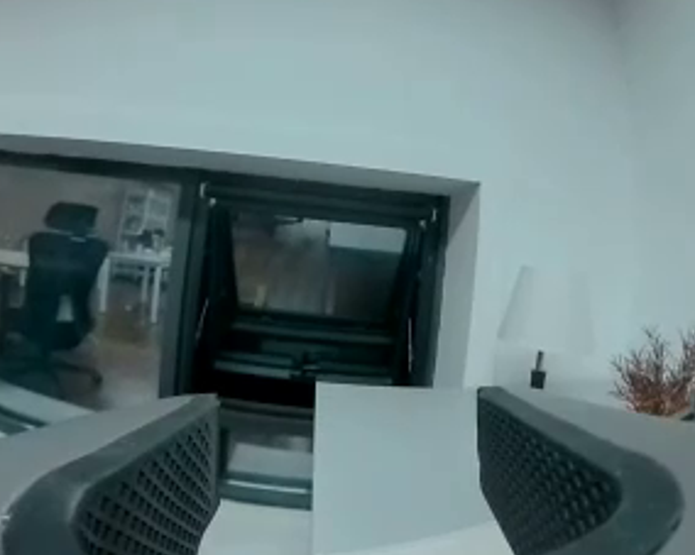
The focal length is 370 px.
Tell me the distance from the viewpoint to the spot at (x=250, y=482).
approximately 1.29 m
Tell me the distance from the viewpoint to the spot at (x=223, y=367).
approximately 1.57 m
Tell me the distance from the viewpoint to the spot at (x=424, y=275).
approximately 1.31 m
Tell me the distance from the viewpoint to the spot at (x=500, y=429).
approximately 0.11 m
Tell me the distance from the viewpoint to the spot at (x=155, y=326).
approximately 1.28 m
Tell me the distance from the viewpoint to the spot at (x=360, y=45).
approximately 0.96 m
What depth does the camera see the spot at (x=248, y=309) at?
approximately 1.59 m
